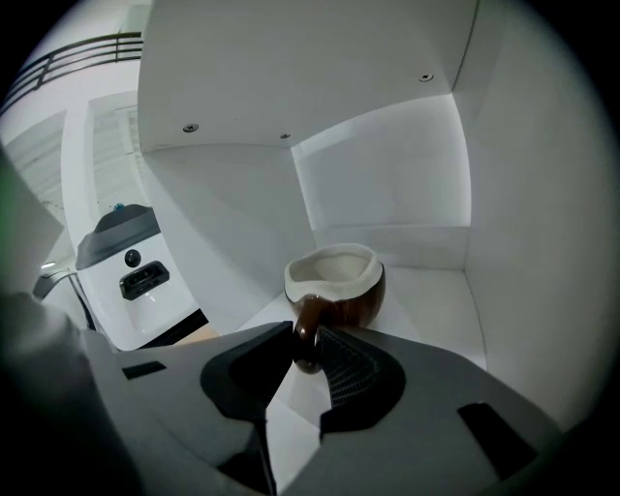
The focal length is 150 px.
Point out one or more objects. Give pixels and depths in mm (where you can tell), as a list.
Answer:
- brown cup (333, 281)
- white shelf (427, 291): 154 mm

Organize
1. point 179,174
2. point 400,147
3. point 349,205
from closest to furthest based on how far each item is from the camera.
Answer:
1. point 179,174
2. point 400,147
3. point 349,205

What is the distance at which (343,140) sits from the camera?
0.204m

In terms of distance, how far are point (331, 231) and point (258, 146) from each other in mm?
199

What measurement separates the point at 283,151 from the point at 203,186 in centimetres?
15.9

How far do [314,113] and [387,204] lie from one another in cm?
16.4

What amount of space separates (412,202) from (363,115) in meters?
0.149

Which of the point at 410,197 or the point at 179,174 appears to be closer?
the point at 179,174

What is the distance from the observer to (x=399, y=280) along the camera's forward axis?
19.0 centimetres

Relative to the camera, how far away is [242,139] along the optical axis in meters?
0.157

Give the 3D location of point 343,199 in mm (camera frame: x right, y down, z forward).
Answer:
(61, -88, 250)

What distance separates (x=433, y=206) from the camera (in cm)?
16.7

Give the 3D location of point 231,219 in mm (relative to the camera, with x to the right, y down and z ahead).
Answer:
(-103, -39, 179)

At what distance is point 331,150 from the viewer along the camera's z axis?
223mm

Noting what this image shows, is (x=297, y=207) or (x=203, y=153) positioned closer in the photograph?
(x=203, y=153)

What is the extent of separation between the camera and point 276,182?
0.767 feet

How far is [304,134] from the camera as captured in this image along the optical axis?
196 millimetres

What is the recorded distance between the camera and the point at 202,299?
0.154 m
